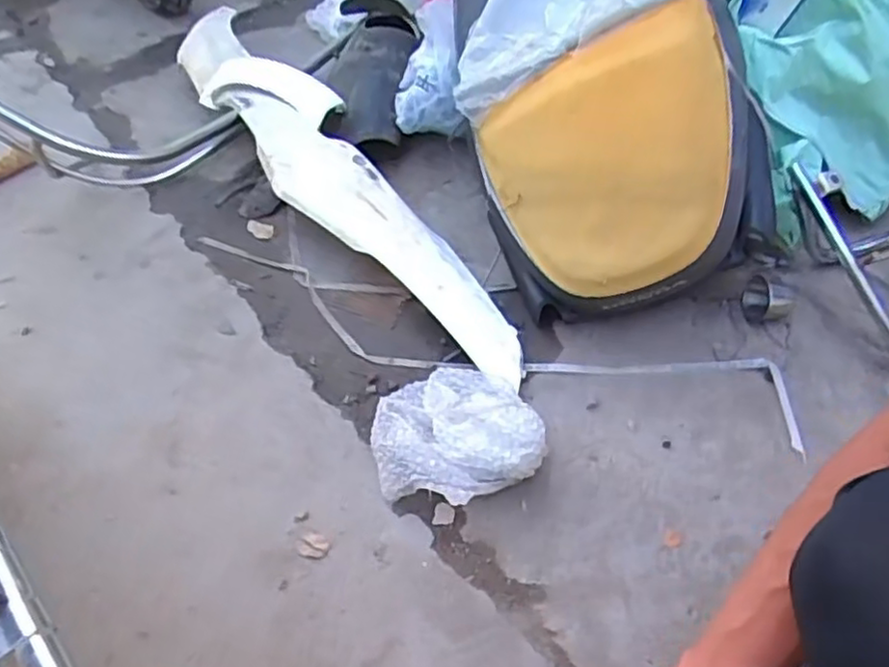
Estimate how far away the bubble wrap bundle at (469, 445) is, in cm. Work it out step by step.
Opposite edges: (370, 436), (546, 436)
Actual size ≈ 18.8 cm
Size in the image = 546 − 370 = 176 px
Focal length ≈ 690 px
Distance = focal length × actual size / size in the image = 690 × 18.8 / 176 = 73.7 cm
